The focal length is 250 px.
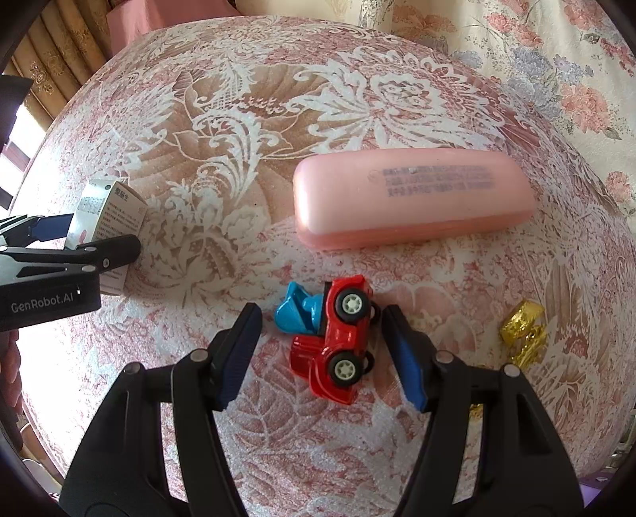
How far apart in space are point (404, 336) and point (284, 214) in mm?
73

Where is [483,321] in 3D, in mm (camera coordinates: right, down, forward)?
(91, 36, 111)

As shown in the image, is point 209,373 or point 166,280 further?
point 166,280

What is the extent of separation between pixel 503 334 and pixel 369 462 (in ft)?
0.335

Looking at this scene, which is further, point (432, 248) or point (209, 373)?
point (432, 248)

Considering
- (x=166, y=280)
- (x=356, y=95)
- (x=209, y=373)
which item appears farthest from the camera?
(x=356, y=95)

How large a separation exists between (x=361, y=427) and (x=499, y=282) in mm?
114

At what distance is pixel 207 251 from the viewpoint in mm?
100

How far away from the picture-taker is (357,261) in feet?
0.359

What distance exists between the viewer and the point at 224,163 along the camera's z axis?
11.4 cm

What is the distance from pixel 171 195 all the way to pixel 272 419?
0.115 m

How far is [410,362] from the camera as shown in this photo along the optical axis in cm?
7.2

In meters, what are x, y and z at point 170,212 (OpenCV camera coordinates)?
(-0.073, -0.021, 0.103)

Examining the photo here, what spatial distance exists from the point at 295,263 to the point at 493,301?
115mm

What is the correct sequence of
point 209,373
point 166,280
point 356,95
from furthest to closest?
point 356,95
point 166,280
point 209,373

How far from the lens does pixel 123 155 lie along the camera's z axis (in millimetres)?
108

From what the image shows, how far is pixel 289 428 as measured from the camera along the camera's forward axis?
83 millimetres

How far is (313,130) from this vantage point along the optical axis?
12.8 cm

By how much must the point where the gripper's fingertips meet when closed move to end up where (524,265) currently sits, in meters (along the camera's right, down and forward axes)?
(0.145, -0.030, 0.000)

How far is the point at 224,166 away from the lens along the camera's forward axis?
0.114 metres

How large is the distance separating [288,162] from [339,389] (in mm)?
107

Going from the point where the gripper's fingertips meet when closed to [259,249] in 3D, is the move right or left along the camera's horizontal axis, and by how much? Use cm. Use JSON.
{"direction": "left", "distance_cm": 2.7}

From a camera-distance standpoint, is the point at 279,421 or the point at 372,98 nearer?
the point at 279,421

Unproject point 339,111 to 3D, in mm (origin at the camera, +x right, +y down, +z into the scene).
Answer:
(12, -93, 138)

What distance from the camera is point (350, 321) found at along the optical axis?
0.081 m

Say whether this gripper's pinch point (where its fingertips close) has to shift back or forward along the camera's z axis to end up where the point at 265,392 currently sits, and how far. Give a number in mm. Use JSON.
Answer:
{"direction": "back", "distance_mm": 42}

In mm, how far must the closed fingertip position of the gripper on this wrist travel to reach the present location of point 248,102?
144
